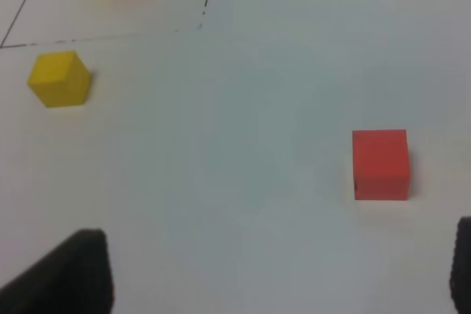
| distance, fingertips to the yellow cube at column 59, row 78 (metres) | 0.39 |
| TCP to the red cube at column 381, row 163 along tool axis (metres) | 0.21 |
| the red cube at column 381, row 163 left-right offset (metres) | 0.09 to the right |
